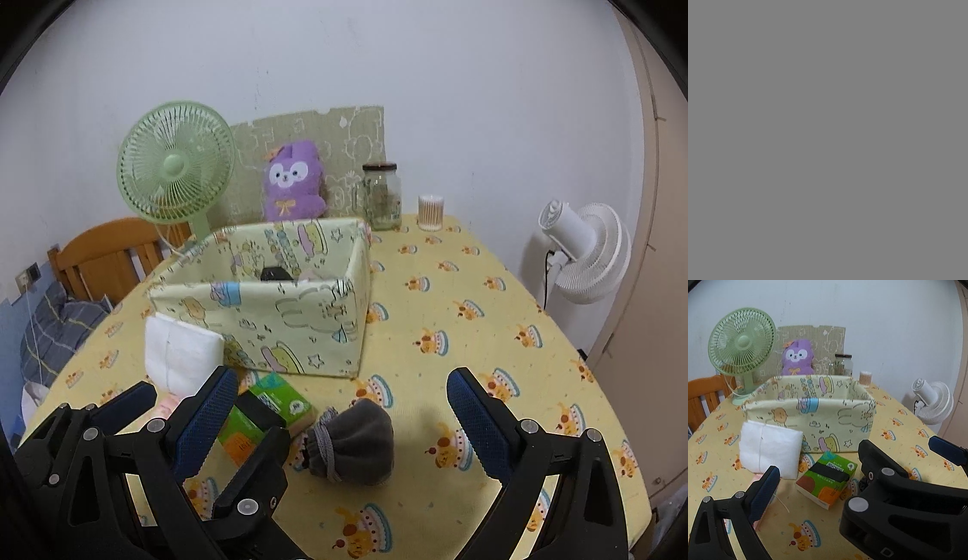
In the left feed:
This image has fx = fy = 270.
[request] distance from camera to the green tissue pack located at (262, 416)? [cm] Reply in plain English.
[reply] The camera is separated from the green tissue pack located at (262, 416) by 17.2 centimeters.
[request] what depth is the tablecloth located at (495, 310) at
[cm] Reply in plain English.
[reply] In this image, the depth of the tablecloth located at (495, 310) is roughly 28.9 centimeters.
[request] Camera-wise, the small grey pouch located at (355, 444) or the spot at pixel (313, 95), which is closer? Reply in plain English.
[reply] Between the spot at pixel (313, 95) and the small grey pouch located at (355, 444), the nearer to the camera turns out to be the small grey pouch located at (355, 444).
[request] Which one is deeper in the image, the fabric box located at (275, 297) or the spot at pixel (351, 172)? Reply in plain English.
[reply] Seen from the camera, of the spot at pixel (351, 172) and the fabric box located at (275, 297) the further one is the spot at pixel (351, 172).
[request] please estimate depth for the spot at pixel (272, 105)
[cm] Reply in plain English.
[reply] Measured from the camera, the spot at pixel (272, 105) is 50.5 centimeters away.
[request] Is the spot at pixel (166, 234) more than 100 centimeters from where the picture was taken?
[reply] No
